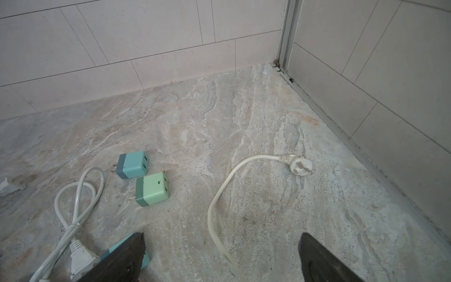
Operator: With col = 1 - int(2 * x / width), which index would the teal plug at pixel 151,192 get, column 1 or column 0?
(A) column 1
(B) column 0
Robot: A
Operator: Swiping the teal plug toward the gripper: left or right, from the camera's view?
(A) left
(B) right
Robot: B
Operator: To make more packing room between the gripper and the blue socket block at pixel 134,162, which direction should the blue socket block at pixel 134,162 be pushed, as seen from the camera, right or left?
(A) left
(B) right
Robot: A
